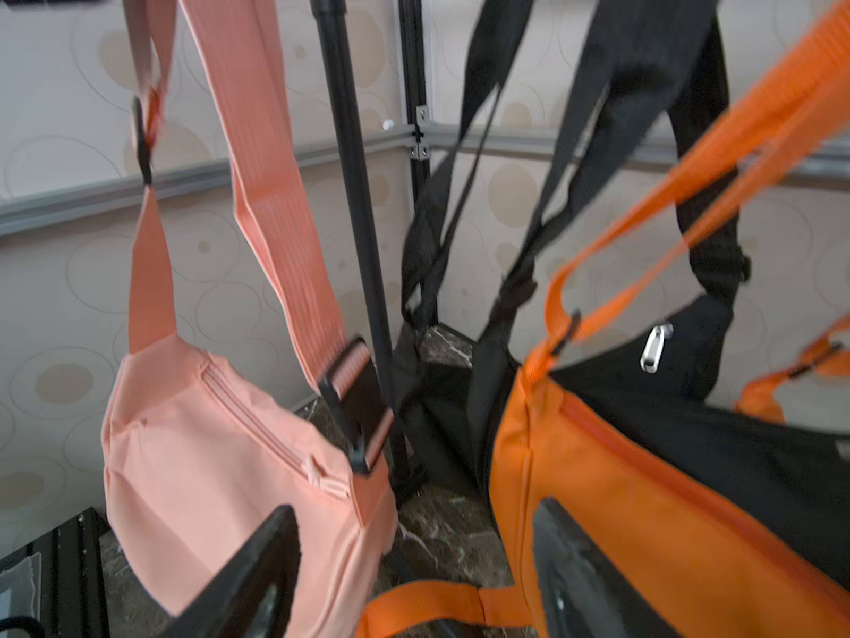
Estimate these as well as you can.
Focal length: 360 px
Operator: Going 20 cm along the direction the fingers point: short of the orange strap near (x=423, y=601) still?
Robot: No.
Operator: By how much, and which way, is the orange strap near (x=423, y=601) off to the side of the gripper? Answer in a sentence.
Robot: The arm's lateral step to align the jaws with the orange strap near (x=423, y=601) is 0.6 cm to the right.
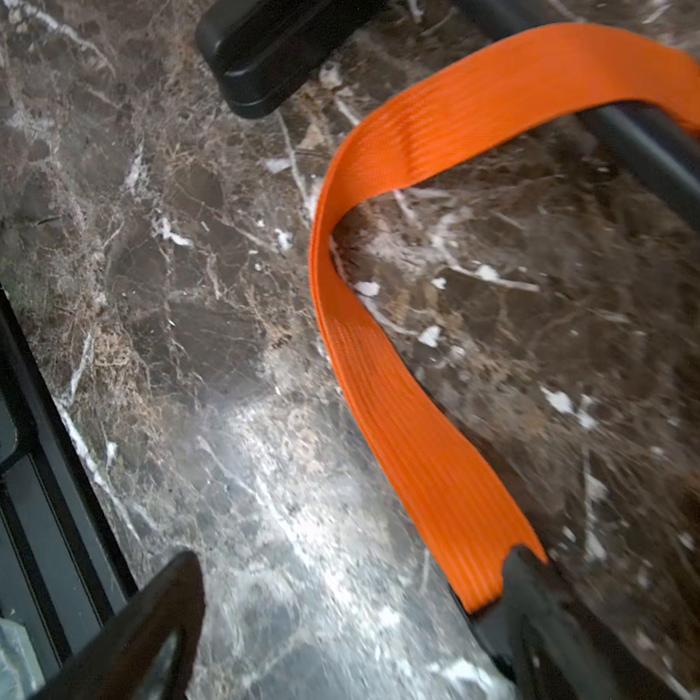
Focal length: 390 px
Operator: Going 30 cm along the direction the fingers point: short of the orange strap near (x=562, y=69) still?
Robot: No.
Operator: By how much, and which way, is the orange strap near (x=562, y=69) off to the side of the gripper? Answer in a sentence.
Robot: The arm's lateral step to align the jaws with the orange strap near (x=562, y=69) is 8.3 cm to the right.
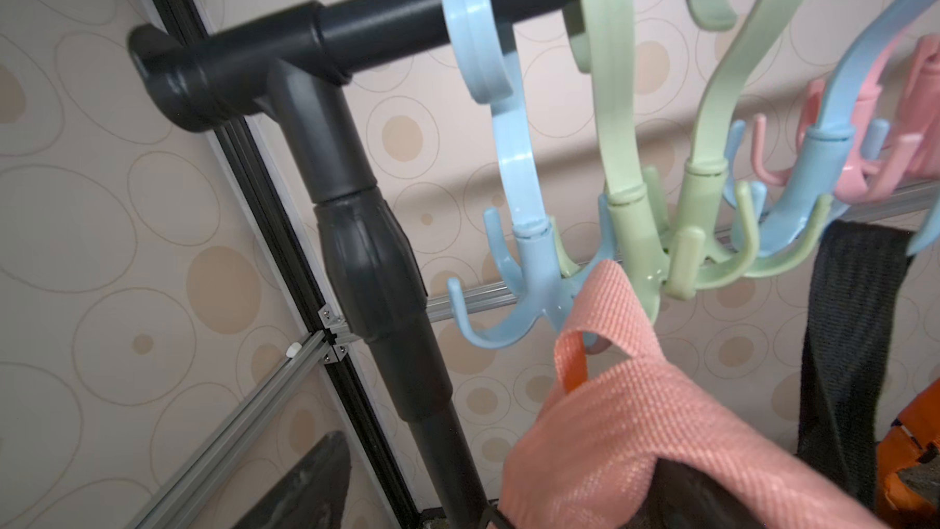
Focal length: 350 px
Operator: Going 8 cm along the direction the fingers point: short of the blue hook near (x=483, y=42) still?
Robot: No.
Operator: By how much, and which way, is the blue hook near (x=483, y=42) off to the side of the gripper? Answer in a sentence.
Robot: The arm's lateral step to align the jaws with the blue hook near (x=483, y=42) is 0.3 cm to the left.
